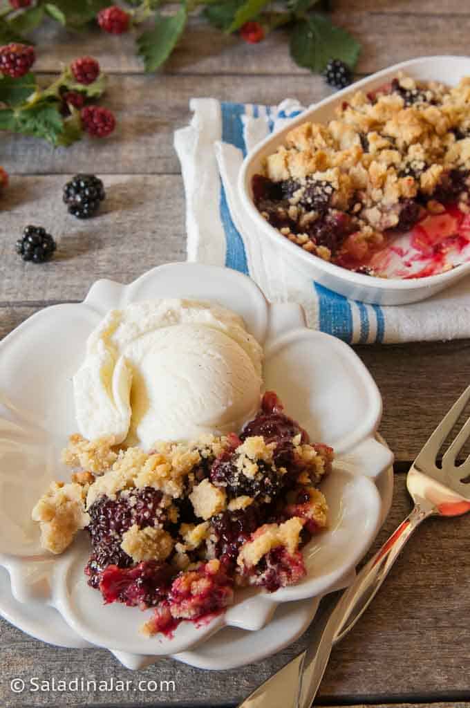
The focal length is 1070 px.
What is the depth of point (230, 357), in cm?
44.0
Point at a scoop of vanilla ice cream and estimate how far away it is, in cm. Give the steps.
Position in the image: (167, 373)
Edge pixels: (75, 390), (262, 356)
Size in pixels = √((262 - 75)² + (390 - 356)²) = 190 px
True size ≈ 7.8 cm
Depth = focal length · true size / size in pixels = 1070 · 7.8 / 190 = 43.9 cm
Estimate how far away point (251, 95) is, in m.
0.64
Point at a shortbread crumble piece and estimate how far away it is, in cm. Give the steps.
Position in the image: (61, 515)
Edge pixels: (51, 552), (71, 482)
Size in pixels = √((71 - 51)² + (552 - 482)²) = 73 px
True size ≈ 2.7 cm
Depth = focal length · true size / size in pixels = 1070 · 2.7 / 73 = 39.6 cm
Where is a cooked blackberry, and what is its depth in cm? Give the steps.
Position in the image: (136, 583)
Edge pixels: (99, 588), (171, 580)
Size in pixels = √((171 - 99)² + (588 - 580)²) = 72 px
True size ≈ 2.6 cm
Depth = focal length · true size / size in pixels = 1070 · 2.6 / 72 = 38.6 cm
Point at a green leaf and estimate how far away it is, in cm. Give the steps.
Position in the image: (322, 43)
Edge pixels: (290, 36), (359, 51)
Size in pixels = √((359 - 290)² + (51 - 36)²) = 71 px
True size ≈ 4.4 cm
Depth = focal length · true size / size in pixels = 1070 · 4.4 / 71 = 66.3 cm
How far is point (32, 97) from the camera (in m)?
0.60
